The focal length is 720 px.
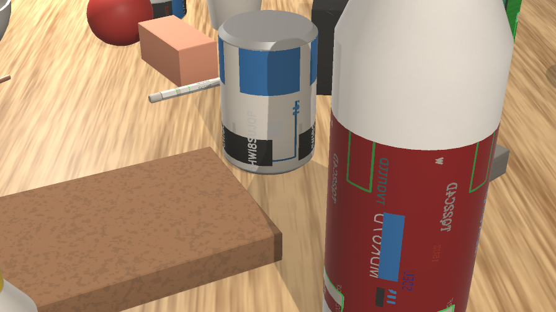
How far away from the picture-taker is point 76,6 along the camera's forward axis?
89.1cm

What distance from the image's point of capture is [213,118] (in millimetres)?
639

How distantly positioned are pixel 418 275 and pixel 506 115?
0.355 m

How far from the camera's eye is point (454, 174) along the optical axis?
305 millimetres

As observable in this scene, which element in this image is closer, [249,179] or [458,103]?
[458,103]

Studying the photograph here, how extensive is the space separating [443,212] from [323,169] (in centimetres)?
25.4

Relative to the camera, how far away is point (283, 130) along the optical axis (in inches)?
21.11

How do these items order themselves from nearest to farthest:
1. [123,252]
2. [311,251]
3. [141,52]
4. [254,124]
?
[123,252]
[311,251]
[254,124]
[141,52]

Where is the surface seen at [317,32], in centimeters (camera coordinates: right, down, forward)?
(2.9, -9.1, 52.8)

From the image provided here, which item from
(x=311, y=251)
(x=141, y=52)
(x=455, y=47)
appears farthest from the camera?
(x=141, y=52)

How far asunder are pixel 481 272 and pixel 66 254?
260mm

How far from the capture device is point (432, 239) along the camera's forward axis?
32.1 cm

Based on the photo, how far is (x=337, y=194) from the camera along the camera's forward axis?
13.18 inches

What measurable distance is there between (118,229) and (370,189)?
0.676ft

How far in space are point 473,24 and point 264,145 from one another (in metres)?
0.280

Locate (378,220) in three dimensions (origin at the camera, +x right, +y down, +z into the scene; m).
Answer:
(0.045, 0.029, 0.320)

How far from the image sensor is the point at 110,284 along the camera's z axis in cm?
41.6

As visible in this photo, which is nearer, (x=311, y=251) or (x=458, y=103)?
(x=458, y=103)

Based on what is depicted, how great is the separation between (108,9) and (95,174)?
0.280m

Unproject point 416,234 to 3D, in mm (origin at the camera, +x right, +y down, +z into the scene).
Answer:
(61, 35, 319)

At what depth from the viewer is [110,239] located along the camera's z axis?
0.451 metres

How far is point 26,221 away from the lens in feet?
1.535

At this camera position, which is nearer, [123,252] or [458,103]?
[458,103]
